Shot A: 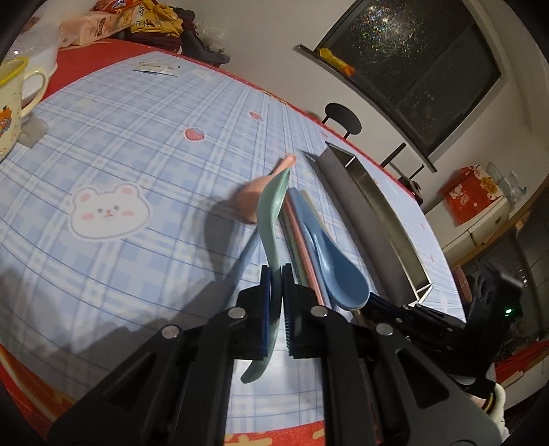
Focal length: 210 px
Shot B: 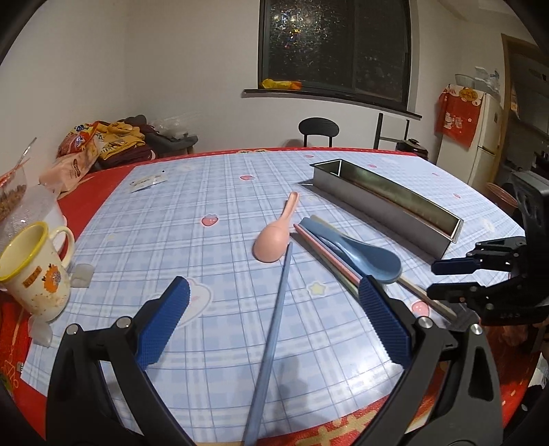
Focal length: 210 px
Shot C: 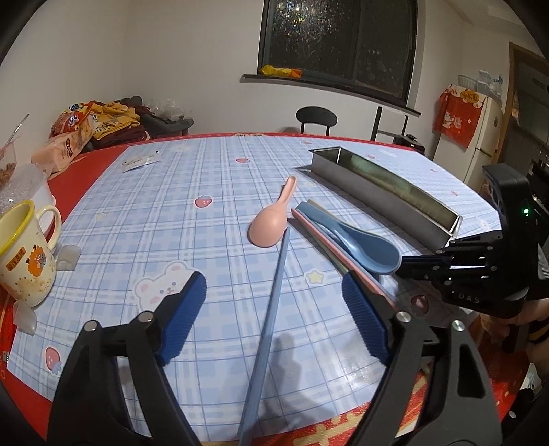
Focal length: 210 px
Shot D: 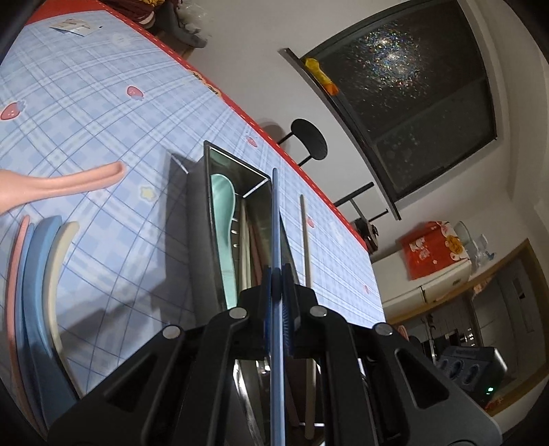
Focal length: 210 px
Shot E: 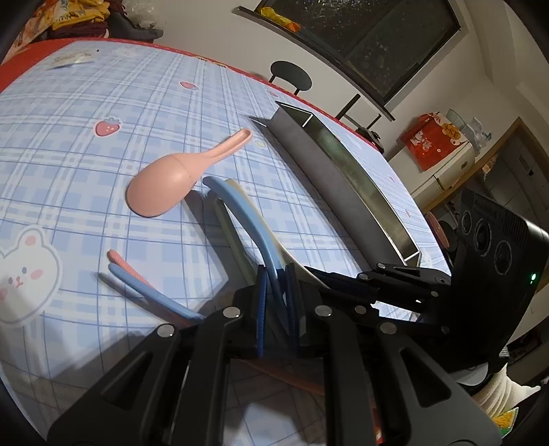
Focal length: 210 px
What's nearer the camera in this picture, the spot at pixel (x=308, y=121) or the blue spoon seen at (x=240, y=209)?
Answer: the blue spoon seen at (x=240, y=209)
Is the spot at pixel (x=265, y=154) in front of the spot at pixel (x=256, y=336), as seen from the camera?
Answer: no
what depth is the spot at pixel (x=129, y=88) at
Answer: 0.170 m
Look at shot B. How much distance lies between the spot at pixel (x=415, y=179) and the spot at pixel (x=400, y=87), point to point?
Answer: 1.629 m
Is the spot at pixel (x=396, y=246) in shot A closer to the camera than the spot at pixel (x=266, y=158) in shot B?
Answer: yes
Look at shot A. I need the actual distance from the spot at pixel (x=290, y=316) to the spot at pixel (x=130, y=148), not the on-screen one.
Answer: 0.198 m
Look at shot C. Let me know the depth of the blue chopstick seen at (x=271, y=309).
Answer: 0.163 m
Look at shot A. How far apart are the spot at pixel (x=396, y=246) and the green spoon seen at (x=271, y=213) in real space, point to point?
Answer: 0.285 m
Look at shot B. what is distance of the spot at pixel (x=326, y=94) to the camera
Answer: 1.216 m
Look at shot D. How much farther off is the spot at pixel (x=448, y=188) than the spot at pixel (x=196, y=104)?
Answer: 1.103 m
